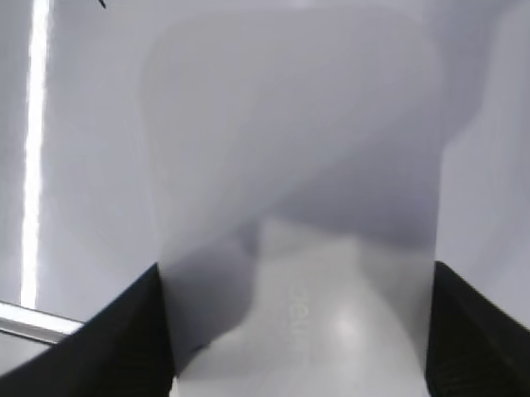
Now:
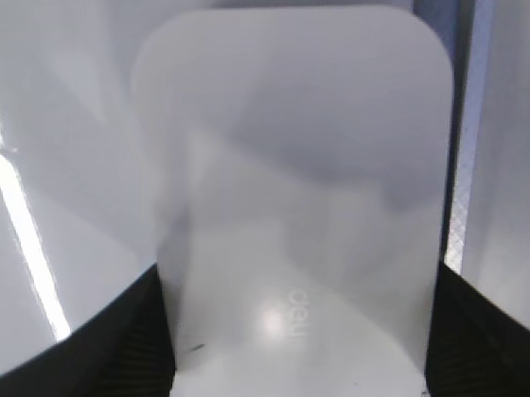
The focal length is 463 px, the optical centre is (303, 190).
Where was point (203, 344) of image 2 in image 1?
moved
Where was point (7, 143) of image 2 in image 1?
out of view
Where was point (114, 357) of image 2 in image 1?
on the gripper
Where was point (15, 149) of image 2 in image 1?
out of view
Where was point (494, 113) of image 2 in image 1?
out of view
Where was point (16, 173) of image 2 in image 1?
out of view
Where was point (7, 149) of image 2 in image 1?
out of view
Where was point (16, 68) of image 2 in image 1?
out of view
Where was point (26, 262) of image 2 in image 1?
out of view
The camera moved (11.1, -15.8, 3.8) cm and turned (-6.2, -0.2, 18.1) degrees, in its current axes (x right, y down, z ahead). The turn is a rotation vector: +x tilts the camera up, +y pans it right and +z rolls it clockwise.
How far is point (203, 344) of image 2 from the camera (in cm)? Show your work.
Match in image 1: it moved, so can't triangulate
Depth by eye ≈ 10.9 cm
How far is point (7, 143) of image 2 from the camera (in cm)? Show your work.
Match in image 1: out of view, so can't triangulate
Depth by eye ≈ 12.1 cm
